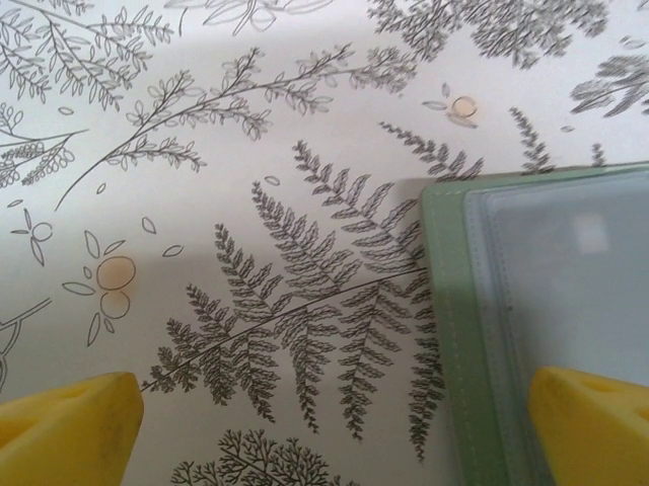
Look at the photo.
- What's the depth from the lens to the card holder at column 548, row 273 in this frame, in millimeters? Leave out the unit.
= 111
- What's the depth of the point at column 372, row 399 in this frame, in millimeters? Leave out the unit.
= 114
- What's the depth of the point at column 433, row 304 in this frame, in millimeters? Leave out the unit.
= 117
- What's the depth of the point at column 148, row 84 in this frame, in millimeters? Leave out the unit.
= 139
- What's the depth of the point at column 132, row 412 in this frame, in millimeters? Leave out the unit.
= 91
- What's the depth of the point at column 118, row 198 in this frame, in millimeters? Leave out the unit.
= 131
